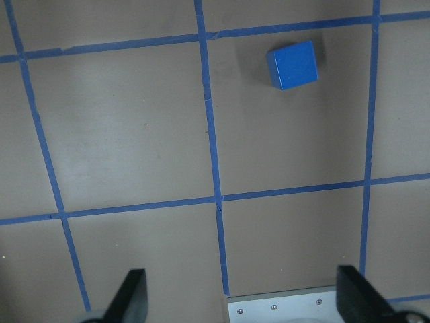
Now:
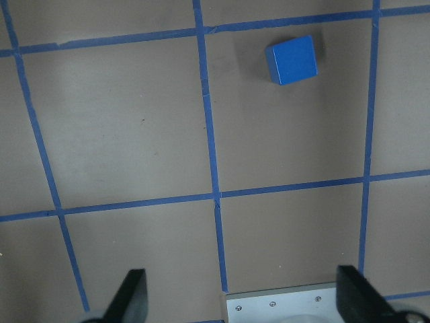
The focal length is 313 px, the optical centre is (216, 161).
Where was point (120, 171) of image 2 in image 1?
[123, 174]
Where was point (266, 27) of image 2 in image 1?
[267, 32]
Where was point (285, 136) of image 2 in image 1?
[286, 140]
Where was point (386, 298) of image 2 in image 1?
[387, 299]
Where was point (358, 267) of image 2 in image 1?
[359, 270]
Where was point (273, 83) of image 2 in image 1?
[274, 88]
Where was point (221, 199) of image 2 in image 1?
[223, 202]
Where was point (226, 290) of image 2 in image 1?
[227, 293]
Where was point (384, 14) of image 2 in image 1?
[384, 20]
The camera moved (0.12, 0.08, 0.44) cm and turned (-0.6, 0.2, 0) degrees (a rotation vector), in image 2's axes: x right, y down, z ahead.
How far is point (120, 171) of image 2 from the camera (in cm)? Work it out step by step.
In image 1: (123, 174)
Lens distortion: small
Corrected for the turn = (123, 174) rotated by (0.6, -0.2, 0) degrees = (122, 171)
Disparity in x = 122 - 120 = 2 px, too small to triangulate
Estimated depth ≈ 47.2 cm
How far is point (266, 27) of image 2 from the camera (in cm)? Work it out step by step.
In image 1: (267, 32)
Lens distortion: small
Corrected for the turn = (267, 32) rotated by (0.6, -0.2, 0) degrees = (266, 28)
Disparity in y = 28 - 27 = 1 px, too small to triangulate
Estimated depth ≈ 41.8 cm
